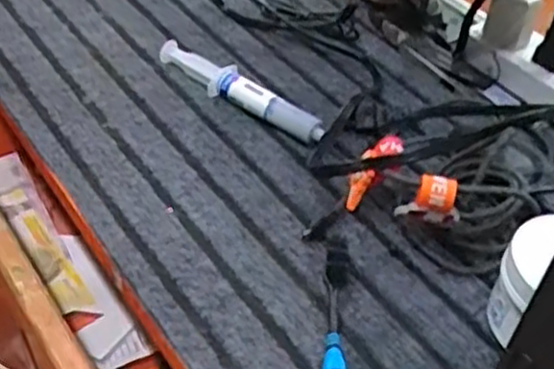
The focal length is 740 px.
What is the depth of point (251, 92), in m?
0.575
